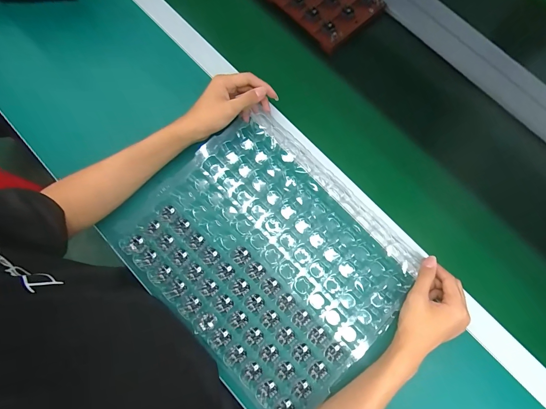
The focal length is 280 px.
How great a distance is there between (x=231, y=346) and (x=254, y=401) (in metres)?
0.074

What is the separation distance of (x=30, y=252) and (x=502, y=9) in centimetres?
132.5

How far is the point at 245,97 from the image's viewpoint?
0.426m

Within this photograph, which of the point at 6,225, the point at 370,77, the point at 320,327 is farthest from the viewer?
the point at 370,77

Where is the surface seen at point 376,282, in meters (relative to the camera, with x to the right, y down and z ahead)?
(0.156, 0.117, 0.408)

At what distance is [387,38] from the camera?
1.923 ft

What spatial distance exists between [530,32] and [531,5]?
0.085m

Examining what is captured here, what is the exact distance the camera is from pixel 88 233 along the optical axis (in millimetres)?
609

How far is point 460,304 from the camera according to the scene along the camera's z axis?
33.6cm

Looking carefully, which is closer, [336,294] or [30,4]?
[336,294]

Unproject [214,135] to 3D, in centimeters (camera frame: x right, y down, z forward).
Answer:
(-8.7, -10.3, 43.8)

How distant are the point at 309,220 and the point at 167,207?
0.697 ft

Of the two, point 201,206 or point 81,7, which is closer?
point 201,206

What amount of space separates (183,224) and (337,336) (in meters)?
0.276

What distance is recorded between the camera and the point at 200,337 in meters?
0.382

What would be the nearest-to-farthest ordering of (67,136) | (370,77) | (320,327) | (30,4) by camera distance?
(320,327)
(30,4)
(370,77)
(67,136)

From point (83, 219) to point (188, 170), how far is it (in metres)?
0.165

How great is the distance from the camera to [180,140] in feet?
1.421

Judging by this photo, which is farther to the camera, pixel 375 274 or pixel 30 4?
pixel 30 4

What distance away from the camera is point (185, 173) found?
0.430m

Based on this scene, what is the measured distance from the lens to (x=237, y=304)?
396 millimetres

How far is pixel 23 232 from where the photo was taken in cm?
31.8

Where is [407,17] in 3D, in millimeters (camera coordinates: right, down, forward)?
(267, -368, 556)
